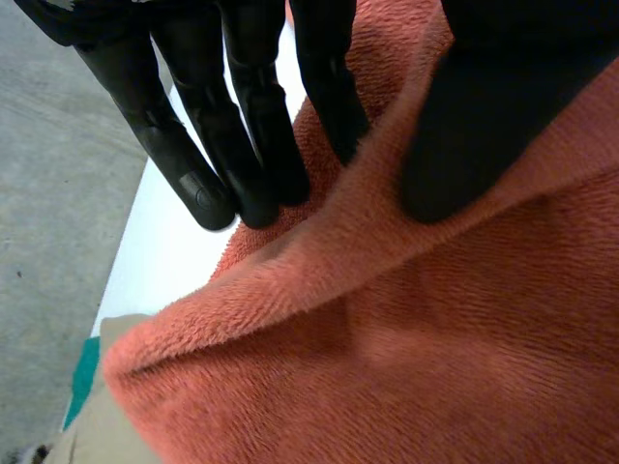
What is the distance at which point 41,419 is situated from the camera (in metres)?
0.480

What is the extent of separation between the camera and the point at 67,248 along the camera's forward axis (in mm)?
502

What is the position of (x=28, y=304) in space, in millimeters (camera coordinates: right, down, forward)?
(-355, 88, 474)

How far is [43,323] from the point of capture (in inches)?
19.02

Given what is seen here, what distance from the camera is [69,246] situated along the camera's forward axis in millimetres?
503

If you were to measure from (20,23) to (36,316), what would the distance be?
0.371 m

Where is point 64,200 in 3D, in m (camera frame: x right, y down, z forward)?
(-0.327, -0.046, 0.500)

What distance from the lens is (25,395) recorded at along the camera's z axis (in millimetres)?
470

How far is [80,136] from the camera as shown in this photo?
515 millimetres

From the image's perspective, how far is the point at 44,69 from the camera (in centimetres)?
48.9

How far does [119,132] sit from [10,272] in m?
0.231

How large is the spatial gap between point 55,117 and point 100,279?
0.735 feet

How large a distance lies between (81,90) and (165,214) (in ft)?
0.822

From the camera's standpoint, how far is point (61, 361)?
496mm

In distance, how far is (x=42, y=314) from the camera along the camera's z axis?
0.483m

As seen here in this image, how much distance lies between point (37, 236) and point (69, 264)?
0.051m

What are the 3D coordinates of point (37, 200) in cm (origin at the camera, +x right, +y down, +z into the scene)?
(-35.0, -4.4, 48.2)

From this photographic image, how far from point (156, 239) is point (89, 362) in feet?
0.625
